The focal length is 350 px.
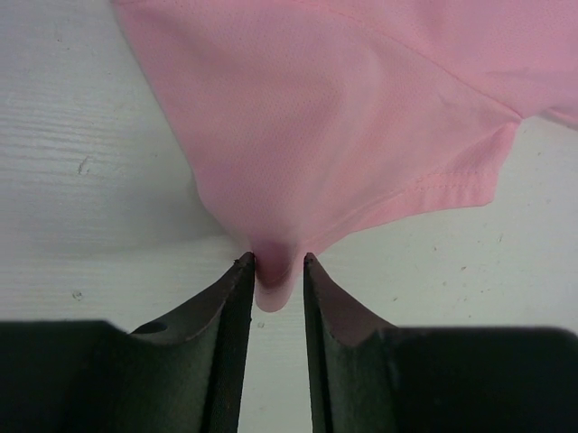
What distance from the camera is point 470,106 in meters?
0.16

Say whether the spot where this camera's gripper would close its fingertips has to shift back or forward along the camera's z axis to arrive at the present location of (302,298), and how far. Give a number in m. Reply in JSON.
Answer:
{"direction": "forward", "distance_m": 0.048}

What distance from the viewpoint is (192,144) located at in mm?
139

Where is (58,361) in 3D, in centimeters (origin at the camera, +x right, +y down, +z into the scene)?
(-2.2, 1.3, 3.2)

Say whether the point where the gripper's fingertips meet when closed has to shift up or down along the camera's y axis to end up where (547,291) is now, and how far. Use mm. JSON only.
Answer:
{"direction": "down", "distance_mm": 32}

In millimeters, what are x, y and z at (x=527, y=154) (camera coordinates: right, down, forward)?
(131, -37, 196)

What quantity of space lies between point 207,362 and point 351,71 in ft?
0.38

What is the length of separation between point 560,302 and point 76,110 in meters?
0.35

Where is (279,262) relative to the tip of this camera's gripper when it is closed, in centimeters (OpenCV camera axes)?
(0.1, -0.3, 2.3)

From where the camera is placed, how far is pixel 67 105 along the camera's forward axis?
0.396 feet

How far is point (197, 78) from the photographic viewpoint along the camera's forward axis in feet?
0.42

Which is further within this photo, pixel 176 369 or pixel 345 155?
pixel 345 155

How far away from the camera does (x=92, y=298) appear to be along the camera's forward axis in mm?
158

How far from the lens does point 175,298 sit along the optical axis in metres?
0.17

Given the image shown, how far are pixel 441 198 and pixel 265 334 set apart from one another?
0.12m

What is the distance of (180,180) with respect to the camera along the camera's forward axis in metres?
0.14

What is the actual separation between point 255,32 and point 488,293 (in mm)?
230

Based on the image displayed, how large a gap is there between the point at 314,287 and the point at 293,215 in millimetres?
56

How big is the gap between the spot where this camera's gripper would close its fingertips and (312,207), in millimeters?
37

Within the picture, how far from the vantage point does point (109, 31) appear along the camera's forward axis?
4.50 inches

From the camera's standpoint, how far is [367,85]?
142mm

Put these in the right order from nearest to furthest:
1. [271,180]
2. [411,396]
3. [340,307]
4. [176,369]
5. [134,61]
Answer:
[411,396]
[176,369]
[340,307]
[134,61]
[271,180]

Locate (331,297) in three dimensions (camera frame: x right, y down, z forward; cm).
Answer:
(1.0, 2.2, 10.0)

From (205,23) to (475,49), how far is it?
114 mm

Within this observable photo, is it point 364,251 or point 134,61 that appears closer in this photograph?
point 134,61

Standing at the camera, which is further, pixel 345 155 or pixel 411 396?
pixel 345 155

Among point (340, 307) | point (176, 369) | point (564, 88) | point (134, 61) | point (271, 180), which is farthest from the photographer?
point (564, 88)
